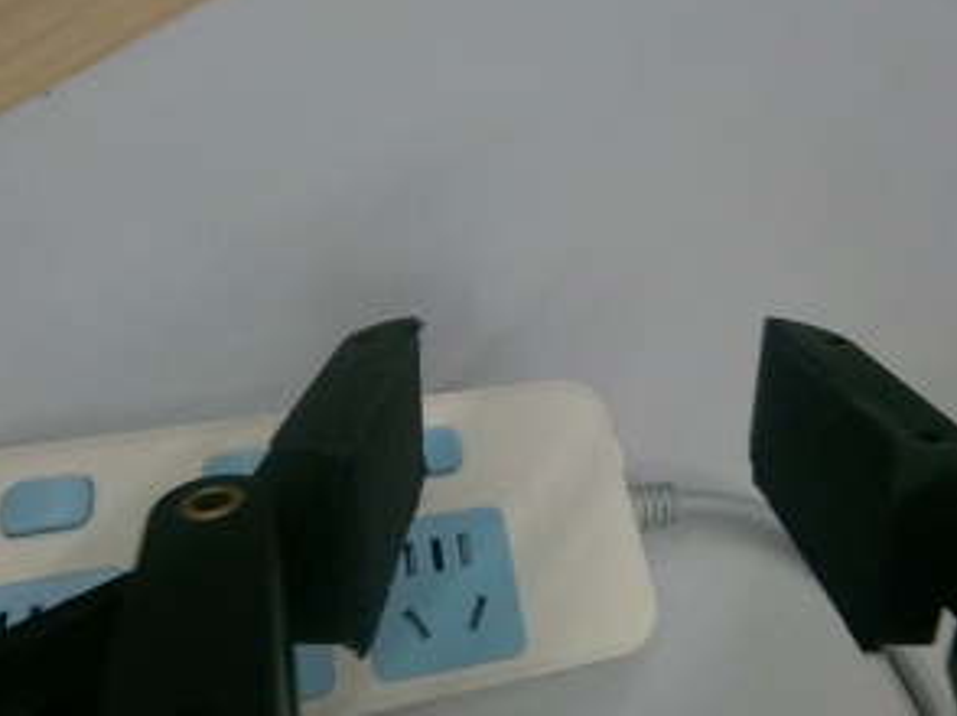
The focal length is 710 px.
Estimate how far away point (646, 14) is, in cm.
31.9
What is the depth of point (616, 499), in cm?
18.2
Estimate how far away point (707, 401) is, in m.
0.23
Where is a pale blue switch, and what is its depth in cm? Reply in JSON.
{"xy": [47, 502], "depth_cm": 15.8}
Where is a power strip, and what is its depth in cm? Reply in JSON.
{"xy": [519, 597], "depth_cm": 16.6}
